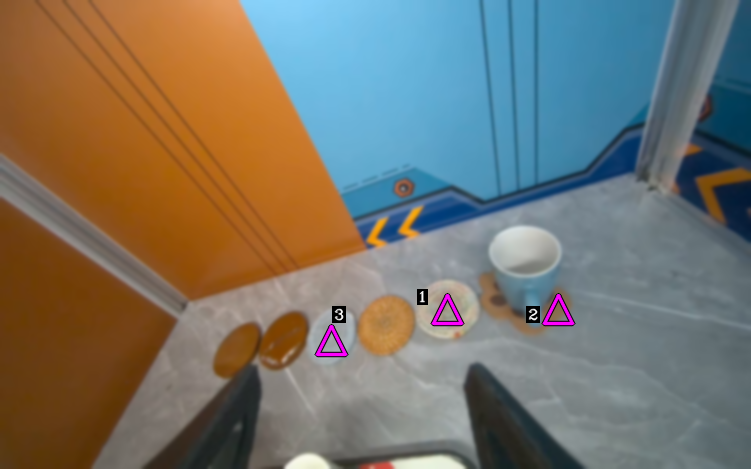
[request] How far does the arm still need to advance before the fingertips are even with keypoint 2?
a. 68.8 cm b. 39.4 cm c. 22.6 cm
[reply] c. 22.6 cm
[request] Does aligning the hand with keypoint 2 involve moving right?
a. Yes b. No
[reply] a. Yes
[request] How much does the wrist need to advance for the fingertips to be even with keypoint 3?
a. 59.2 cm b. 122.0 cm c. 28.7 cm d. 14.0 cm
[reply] c. 28.7 cm
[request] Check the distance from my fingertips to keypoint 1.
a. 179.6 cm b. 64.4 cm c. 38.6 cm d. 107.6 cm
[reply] c. 38.6 cm
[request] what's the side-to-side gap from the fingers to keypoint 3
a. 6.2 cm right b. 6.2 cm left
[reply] b. 6.2 cm left
